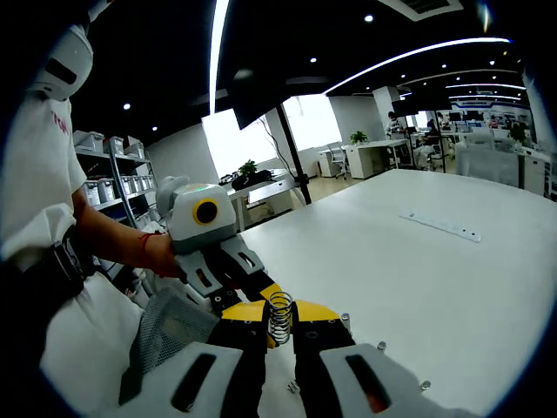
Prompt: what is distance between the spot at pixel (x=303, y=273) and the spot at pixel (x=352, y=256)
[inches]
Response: around 5.2 inches

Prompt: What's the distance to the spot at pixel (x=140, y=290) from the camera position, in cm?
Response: around 132.6 centimeters

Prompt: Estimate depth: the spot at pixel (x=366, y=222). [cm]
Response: around 56.0 centimeters

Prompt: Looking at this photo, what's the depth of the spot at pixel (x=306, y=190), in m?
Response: around 1.095 meters

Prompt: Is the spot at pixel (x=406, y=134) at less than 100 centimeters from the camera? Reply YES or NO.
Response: NO

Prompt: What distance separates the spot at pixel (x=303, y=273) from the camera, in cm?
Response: around 43.0 centimeters

